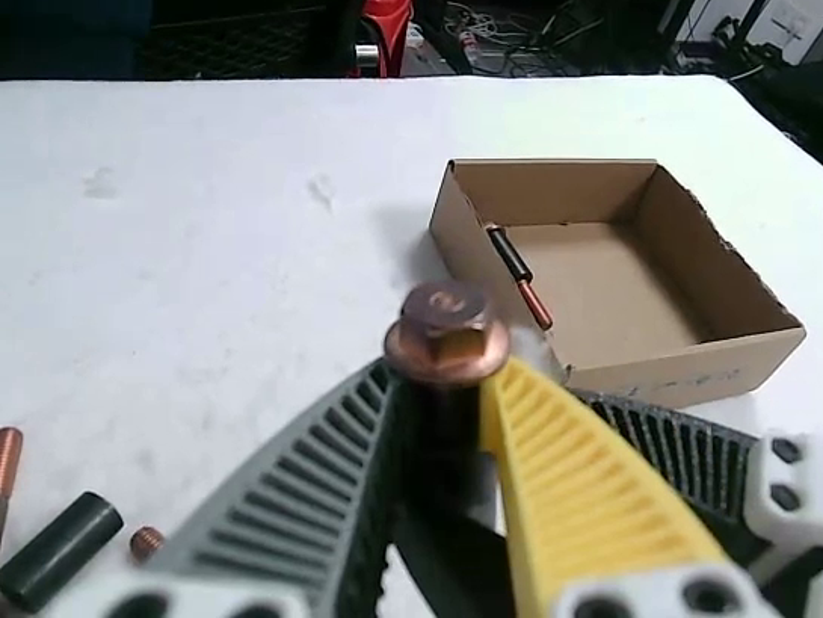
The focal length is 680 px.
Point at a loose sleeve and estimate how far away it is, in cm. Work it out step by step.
Position in the image: (62, 549)
Endpoints: (41, 532), (76, 571)
Span in pixels = sqrt((76 - 41)**2 + (571 - 532)**2) = 52 px
Actual span ~ 1.5 cm
Depth = focal length * actual span / span in pixels = 680 * 1.5 / 52 = 19.6 cm
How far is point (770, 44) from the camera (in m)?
2.068
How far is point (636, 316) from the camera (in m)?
0.354
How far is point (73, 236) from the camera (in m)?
0.279
